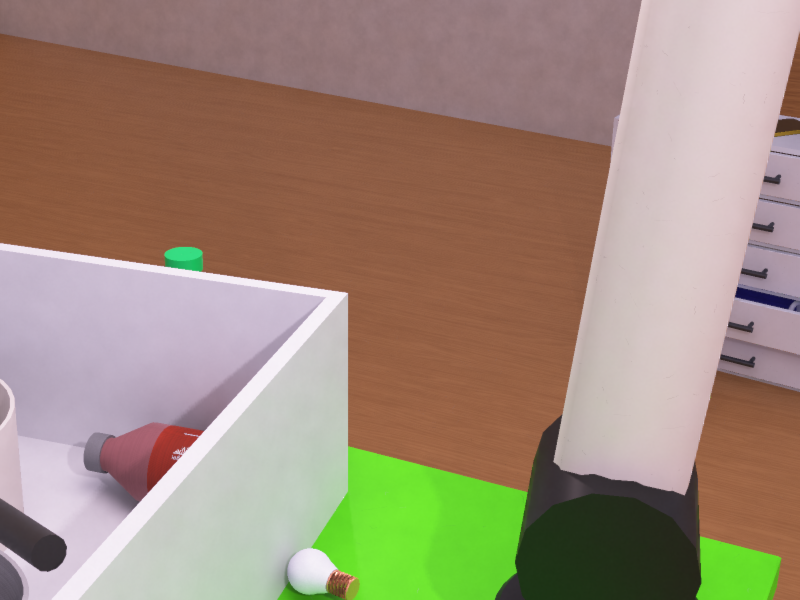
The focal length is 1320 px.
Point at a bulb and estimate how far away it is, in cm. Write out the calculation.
Location: (320, 575)
Opposite edges: (288, 567), (359, 581)
Apparent size = √((359 - 288)² + (581 - 567)²) = 72 px
Real size ≈ 5.1 cm
Distance from the camera = focal length × real size / apparent size = 1320 × 5.1 / 72 = 93.5 cm
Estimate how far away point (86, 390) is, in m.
1.061
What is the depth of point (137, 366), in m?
1.036
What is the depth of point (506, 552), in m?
0.965
